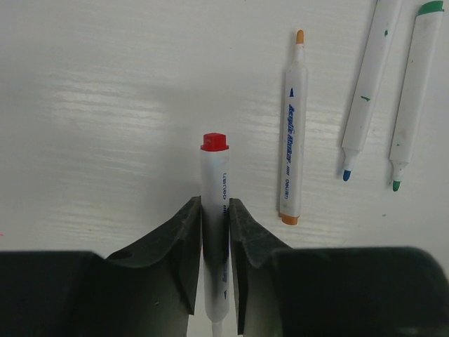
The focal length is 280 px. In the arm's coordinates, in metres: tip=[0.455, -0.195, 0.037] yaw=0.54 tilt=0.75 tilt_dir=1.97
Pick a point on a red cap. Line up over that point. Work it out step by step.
Red cap: pixel (214, 142)
Where the gripper would land: (215, 202)
Offset right in the picture ≈ -0.003 m
Offset up in the picture ≈ 0.033 m
Picture right, in the arm's axes = (cos(yaw), sin(yaw)) = (cos(0.54), sin(0.54)) = (0.858, 0.514)
Picture up, in the arm's axes = (-sin(yaw), cos(yaw)) = (-0.514, 0.858)
Move = offset right · picture right + offset up · picture up = -0.003 · (0.858, 0.514) + 0.033 · (-0.514, 0.858) = (-0.020, 0.027) m
Goal = tip + move = (0.455, -0.195) + (-0.020, 0.027) = (0.435, -0.168) m
Distance to move = √((-0.020)² + 0.027²) = 0.034 m
Lined up before moving (within 0.02 m)? 0.034 ≥ 0.02, so no
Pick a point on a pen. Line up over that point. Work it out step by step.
Pen: pixel (428, 22)
Where the gripper would land: (215, 202)
Offset right in the picture ≈ 0.125 m
Offset up in the picture ≈ 0.099 m
Picture right, in the arm's axes = (cos(yaw), sin(yaw)) = (cos(0.54), sin(0.54)) = (0.858, 0.514)
Picture up, in the arm's axes = (-sin(yaw), cos(yaw)) = (-0.514, 0.858)
Move = offset right · picture right + offset up · picture up = 0.125 · (0.858, 0.514) + 0.099 · (-0.514, 0.858) = (0.056, 0.149) m
Goal = tip + move = (0.455, -0.195) + (0.056, 0.149) = (0.511, -0.046) m
Distance to move = √(0.056² + 0.149²) = 0.159 m
Lined up before moving (within 0.02 m)? 0.159 ≥ 0.02, so no
